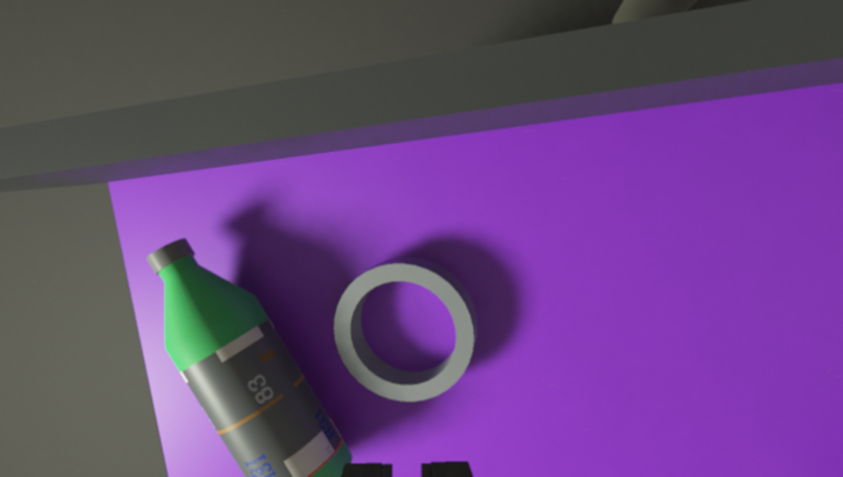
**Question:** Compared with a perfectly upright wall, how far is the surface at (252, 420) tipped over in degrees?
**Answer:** 71

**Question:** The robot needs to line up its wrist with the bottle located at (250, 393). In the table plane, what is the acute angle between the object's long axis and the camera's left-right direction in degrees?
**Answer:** 58

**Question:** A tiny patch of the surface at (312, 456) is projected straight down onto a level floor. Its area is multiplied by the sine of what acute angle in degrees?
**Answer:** 37

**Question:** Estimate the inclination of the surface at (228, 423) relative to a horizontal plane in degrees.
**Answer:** 9

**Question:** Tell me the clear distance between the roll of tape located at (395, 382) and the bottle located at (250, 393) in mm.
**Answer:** 33

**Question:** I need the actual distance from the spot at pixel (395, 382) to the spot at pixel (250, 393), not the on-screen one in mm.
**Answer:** 99

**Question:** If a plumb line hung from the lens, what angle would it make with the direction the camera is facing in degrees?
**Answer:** 15

